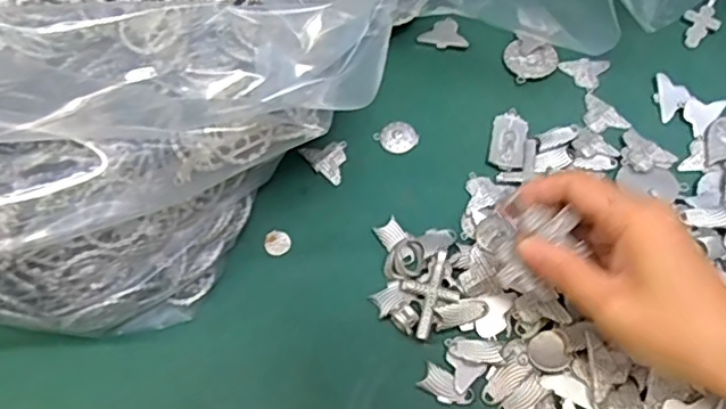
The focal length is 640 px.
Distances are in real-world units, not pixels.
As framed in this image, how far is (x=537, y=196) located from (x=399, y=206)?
0.11 meters

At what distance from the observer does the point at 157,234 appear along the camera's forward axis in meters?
0.33

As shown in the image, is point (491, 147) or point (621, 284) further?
point (491, 147)

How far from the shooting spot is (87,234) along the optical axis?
0.31m

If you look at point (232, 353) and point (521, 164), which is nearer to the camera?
point (232, 353)

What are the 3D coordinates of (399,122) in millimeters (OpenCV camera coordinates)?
(25, -55, 421)

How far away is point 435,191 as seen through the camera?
40.3 centimetres

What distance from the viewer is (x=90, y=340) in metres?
0.36

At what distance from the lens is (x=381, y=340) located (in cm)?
35.9

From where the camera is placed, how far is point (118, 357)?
0.36m

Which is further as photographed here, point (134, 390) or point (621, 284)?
point (134, 390)

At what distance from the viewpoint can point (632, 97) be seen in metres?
0.43

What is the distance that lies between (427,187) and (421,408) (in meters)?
0.14

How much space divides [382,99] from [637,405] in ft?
0.80

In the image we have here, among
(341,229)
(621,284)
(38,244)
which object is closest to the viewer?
(621,284)

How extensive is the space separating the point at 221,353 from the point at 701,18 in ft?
1.33

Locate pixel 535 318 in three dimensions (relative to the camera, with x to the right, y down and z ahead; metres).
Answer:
(0.096, 0.064, 0.351)

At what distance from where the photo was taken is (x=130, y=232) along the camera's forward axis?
0.32 meters

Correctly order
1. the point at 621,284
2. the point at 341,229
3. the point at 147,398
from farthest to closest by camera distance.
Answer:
1. the point at 341,229
2. the point at 147,398
3. the point at 621,284

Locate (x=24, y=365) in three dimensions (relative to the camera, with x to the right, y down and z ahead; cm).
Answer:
(-18.5, 8.8, 36.0)

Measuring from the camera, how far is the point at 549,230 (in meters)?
0.31

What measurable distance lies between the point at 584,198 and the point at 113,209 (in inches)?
8.80

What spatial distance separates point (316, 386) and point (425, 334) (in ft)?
0.22
